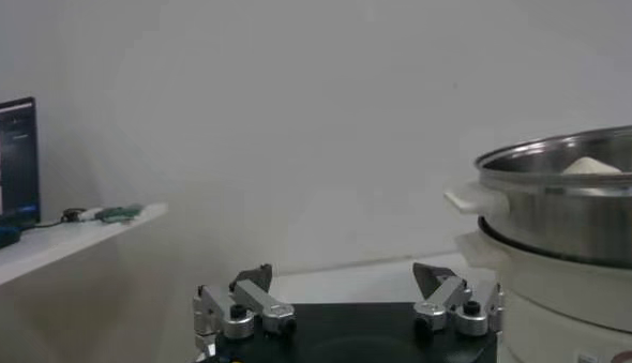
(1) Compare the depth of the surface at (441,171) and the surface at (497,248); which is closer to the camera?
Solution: The surface at (497,248).
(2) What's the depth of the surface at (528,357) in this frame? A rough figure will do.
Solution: 341 millimetres.
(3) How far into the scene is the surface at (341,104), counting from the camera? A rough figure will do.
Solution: 682 millimetres.
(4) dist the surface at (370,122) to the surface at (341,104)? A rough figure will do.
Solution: 66 millimetres.
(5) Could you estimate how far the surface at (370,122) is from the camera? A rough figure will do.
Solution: 682 millimetres.
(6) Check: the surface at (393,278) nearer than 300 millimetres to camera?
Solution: No.
